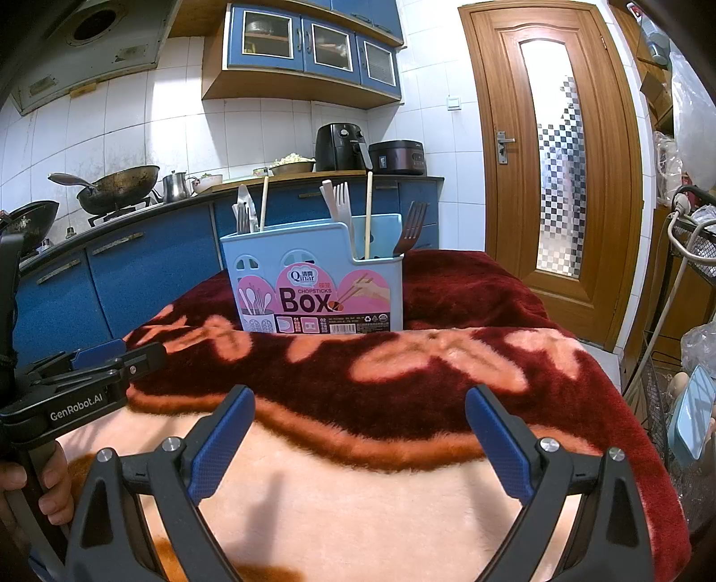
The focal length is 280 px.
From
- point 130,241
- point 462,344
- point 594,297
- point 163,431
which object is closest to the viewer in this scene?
point 163,431

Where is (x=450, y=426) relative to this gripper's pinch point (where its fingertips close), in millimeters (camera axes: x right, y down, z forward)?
(55, 34, 22)

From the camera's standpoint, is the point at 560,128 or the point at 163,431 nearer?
the point at 163,431

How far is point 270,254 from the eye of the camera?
254mm

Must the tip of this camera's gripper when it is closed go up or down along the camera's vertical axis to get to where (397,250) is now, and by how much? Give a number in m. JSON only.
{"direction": "up", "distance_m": 0.090}

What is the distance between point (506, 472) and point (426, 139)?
1.685m

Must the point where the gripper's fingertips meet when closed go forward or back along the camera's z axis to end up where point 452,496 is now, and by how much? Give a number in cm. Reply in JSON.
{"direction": "back", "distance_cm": 2.2}

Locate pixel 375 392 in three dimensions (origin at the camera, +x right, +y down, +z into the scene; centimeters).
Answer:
(1.2, 5.8, 18.8)

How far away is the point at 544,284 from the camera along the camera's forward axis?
1.199m

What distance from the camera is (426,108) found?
1.241 metres

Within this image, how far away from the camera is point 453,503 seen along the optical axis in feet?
0.340

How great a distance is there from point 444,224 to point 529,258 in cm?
53.5

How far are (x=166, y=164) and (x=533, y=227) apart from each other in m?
1.741

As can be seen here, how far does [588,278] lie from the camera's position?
1004 millimetres

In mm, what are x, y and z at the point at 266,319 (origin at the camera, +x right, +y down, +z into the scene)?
(-100, 10, 286)

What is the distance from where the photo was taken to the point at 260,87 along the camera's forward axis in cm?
88.6

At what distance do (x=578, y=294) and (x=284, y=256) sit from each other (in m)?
1.446

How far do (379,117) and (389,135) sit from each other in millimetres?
156

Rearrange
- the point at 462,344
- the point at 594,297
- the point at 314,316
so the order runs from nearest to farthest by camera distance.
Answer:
the point at 462,344
the point at 314,316
the point at 594,297

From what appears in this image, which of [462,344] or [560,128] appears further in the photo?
[560,128]

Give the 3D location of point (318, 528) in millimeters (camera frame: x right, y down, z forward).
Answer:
(-19, 102, 98)

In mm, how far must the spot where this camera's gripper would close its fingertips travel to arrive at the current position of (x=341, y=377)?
81

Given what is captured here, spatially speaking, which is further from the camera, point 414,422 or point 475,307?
point 475,307

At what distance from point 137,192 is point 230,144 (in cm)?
59.0

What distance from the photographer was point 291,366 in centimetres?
22.3

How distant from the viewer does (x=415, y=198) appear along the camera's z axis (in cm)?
127.9

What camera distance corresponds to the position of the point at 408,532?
9.3 centimetres
